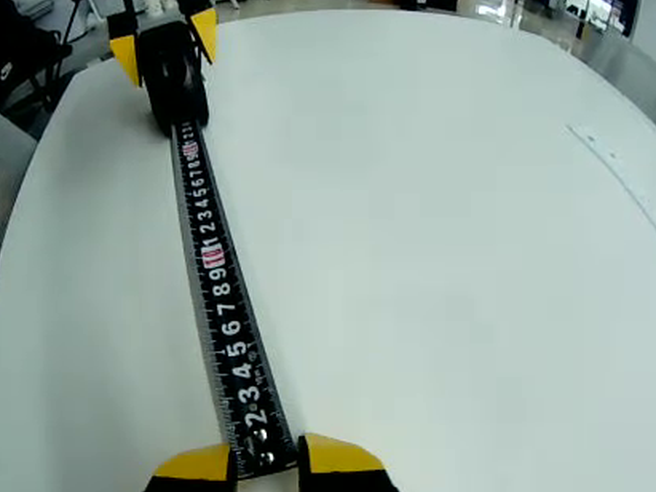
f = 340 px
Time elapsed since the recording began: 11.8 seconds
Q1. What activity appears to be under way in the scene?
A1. Extending or retracting a tape measure.

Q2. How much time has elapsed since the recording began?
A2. The elapsed time is 11.8 seconds.

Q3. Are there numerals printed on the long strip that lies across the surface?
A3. Yes, there are.

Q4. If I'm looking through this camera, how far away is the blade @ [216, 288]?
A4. 153 millimetres

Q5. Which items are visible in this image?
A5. A black measuring tape with its case, black and yellow gripper fingers, and a white table are visible.

